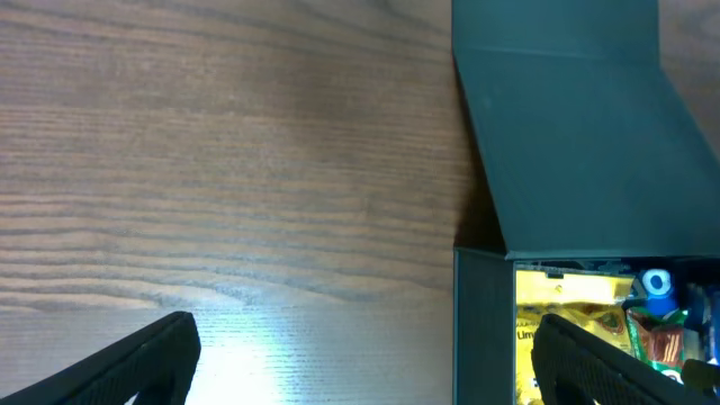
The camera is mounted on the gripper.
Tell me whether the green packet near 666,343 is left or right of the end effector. Right
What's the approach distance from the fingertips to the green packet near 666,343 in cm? 10 centimetres
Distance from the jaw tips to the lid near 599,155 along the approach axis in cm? 18 centimetres
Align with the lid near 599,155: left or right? Right
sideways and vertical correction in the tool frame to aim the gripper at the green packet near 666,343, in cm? Right 20 centimetres; down 11 centimetres
